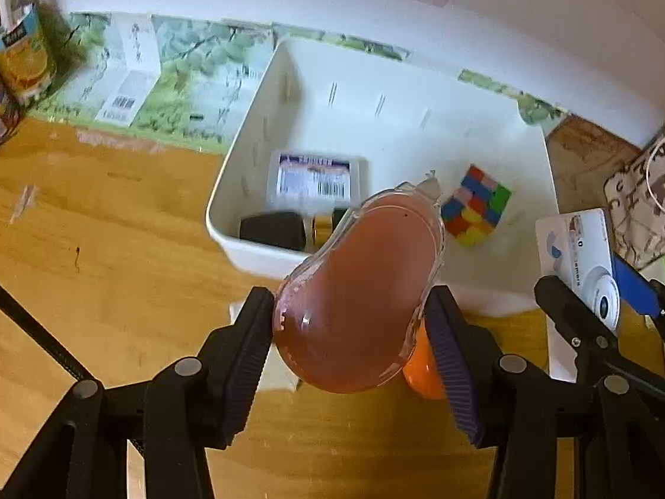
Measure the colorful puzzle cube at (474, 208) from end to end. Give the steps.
Real size ≈ 7.2 cm
Edges: (454, 237), (495, 180)
Size in the image = √((495 - 454)² + (237 - 180)²) = 70 px
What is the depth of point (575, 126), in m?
0.403
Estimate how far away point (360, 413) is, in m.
0.274
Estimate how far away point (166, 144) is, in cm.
36.5
